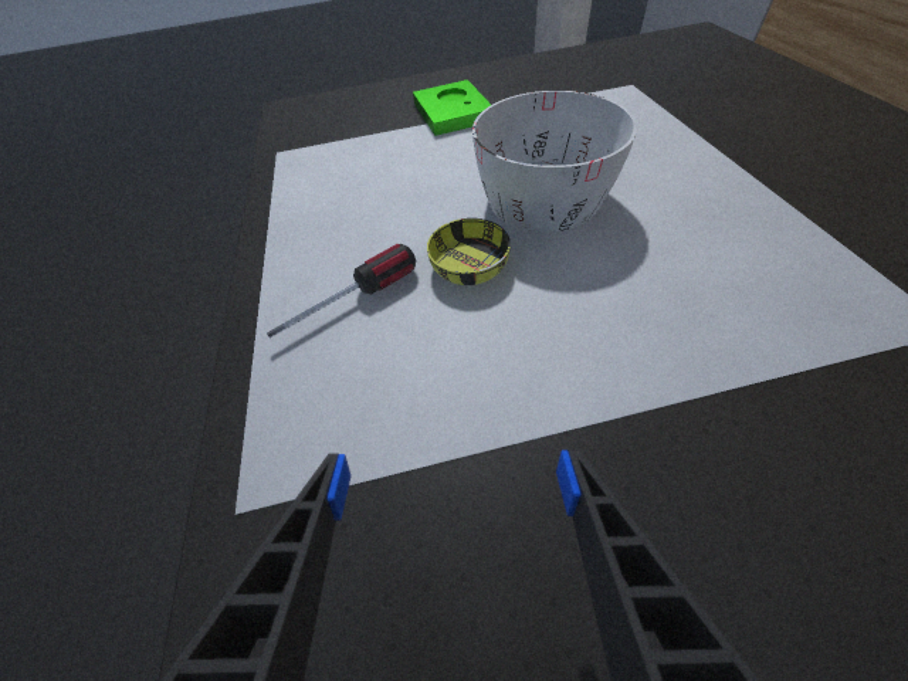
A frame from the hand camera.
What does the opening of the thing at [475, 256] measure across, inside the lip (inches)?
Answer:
2
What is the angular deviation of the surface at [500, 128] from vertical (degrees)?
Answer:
8
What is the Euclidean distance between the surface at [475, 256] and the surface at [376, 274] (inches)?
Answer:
3
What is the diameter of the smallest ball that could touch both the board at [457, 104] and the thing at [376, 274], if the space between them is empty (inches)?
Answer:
7
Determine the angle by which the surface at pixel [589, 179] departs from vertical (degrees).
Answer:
6
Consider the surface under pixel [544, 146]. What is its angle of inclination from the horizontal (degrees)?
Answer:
75
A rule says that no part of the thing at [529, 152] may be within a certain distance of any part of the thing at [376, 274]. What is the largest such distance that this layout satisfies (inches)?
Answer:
3
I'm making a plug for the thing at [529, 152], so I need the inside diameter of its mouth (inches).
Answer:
4
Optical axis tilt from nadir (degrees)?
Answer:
37
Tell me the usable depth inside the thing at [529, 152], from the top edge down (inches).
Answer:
2
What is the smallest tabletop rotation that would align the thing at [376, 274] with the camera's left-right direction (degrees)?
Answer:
38
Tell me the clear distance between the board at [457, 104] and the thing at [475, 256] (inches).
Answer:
6
